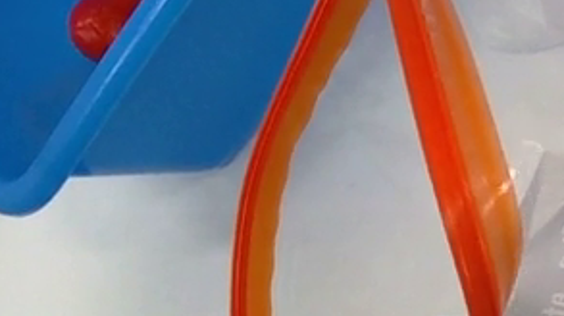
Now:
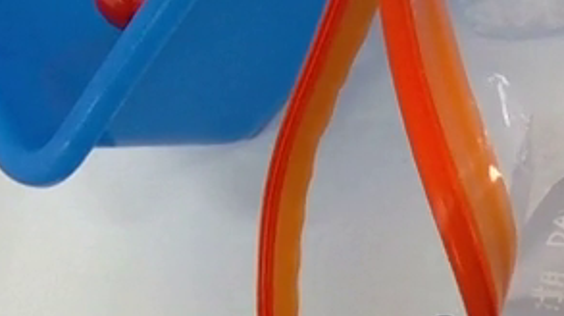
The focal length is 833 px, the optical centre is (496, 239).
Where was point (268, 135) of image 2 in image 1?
[240, 159]
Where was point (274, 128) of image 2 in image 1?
[247, 150]
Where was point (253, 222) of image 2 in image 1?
[226, 239]
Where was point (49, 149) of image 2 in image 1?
[25, 179]
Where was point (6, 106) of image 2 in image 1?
out of view
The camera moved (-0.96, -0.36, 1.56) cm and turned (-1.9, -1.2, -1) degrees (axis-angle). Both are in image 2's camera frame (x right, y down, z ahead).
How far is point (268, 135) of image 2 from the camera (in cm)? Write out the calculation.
Same point in image 1: (240, 159)
Lens distortion: small
Without the rotation = (240, 159) rotated by (1.9, 1.2, 1) degrees = (260, 127)
Disparity in x = 260 - 268 = -8 px, too small to triangulate
Estimated depth ≈ 46.3 cm
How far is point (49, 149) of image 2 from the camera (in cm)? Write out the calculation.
Same point in image 1: (25, 179)
Lens distortion: small
Without the rotation = (25, 179) rotated by (1.9, 1.2, 1) degrees = (48, 144)
Disparity in y = 144 - 149 = -5 px, too small to triangulate
Estimated depth ≈ 35.6 cm
